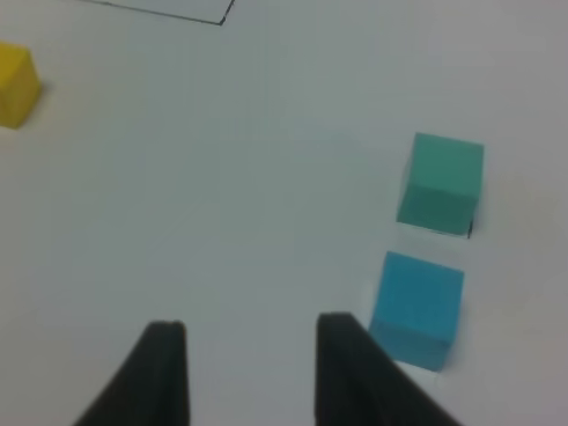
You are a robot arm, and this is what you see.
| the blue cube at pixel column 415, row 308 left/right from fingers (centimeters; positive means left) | -10 |
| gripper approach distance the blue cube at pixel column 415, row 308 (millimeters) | 184 |
